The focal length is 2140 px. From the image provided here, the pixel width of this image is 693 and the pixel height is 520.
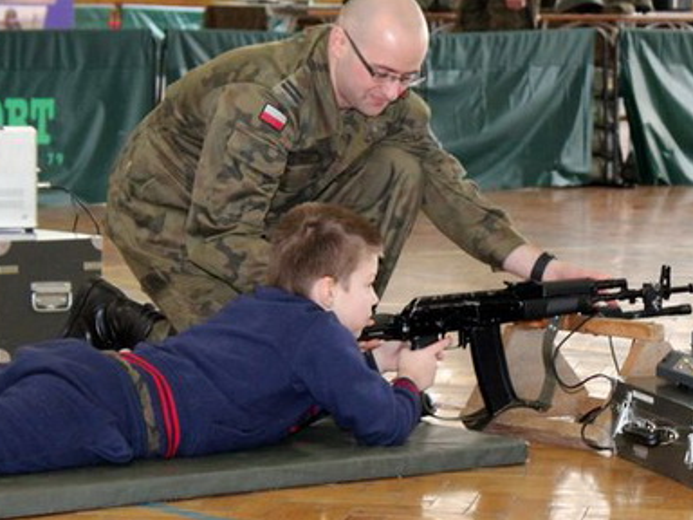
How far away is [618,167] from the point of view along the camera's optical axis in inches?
613

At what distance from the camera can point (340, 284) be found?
5320mm

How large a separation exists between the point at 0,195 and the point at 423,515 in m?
3.23

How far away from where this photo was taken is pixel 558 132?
15.4 meters

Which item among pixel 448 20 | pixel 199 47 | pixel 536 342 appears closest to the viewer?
pixel 536 342

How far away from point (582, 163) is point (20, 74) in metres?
4.47

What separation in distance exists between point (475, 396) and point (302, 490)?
1159mm

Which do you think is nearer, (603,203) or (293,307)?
(293,307)

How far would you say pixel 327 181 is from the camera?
21.1 feet

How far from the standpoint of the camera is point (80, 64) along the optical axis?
13.4 metres

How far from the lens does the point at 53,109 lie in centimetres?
1321

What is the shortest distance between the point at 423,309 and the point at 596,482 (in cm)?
66

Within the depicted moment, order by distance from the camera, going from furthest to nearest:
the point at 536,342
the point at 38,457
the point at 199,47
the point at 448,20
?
1. the point at 448,20
2. the point at 199,47
3. the point at 536,342
4. the point at 38,457

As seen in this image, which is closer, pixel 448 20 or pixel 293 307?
pixel 293 307

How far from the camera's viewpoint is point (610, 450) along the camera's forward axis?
5.96 metres

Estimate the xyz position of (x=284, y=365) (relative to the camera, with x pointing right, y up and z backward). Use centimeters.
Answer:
(-15, -26, -526)

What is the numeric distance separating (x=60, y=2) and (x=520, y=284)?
10.4 m

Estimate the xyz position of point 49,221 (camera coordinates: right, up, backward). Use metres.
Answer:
(-1.74, 0.23, -12.52)

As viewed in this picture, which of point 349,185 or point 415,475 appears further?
point 349,185

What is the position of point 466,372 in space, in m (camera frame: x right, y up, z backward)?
(0.41, -0.39, -7.38)

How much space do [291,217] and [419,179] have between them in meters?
1.21

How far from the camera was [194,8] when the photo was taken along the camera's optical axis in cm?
2701

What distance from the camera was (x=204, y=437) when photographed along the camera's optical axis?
5345 millimetres
